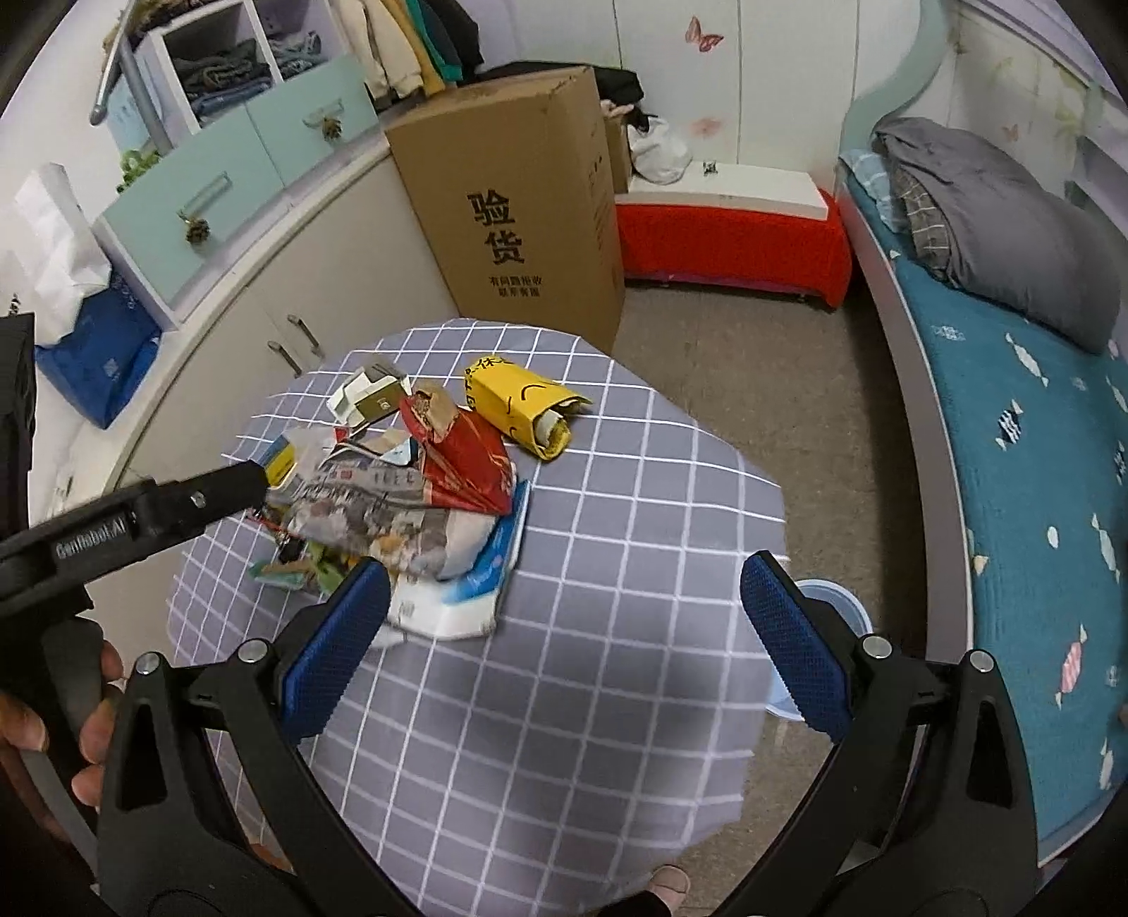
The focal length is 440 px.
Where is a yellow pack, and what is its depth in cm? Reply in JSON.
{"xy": [521, 405], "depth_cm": 29.9}
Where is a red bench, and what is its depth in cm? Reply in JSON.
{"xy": [725, 233], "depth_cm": 116.8}
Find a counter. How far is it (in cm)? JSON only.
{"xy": [564, 635], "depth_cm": 25.7}
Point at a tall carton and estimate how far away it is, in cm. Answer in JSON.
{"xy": [521, 190], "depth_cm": 87.1}
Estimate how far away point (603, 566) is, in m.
0.28
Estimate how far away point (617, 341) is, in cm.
136.5
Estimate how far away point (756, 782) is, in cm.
62.2
